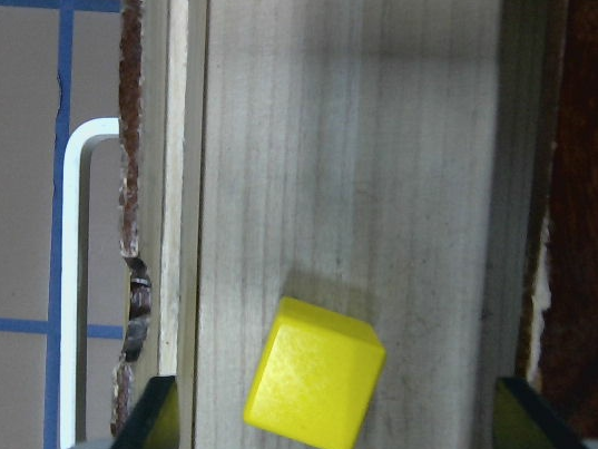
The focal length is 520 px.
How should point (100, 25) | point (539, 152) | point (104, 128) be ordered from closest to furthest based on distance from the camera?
point (539, 152), point (104, 128), point (100, 25)

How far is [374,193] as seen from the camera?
25.8 centimetres

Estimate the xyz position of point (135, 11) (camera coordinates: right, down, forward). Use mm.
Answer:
(-59, -77, 184)

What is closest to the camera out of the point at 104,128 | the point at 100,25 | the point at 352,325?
the point at 104,128

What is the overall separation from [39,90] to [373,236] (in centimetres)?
27.2

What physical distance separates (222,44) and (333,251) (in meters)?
0.116

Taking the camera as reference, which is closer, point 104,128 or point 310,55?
point 104,128

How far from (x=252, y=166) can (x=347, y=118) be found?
0.174ft

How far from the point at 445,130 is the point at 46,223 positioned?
28.7cm

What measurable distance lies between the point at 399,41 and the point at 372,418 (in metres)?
0.188

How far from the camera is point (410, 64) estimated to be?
255 millimetres

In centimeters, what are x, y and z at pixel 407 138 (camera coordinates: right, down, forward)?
(5.3, -4.2, 25.7)

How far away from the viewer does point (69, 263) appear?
0.724 ft

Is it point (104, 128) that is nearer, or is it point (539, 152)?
point (539, 152)

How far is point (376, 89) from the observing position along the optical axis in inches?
10.05

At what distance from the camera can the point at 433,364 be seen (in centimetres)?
26.2

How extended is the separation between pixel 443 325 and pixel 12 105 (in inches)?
13.02

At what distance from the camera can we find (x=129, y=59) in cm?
18.5

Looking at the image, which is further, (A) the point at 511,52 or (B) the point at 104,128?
(A) the point at 511,52

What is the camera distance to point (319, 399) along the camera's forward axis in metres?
0.213

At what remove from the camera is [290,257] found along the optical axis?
25.9 centimetres

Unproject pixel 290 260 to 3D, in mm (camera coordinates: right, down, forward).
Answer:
(-5, 18, 259)

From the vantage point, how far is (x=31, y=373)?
37.8 cm
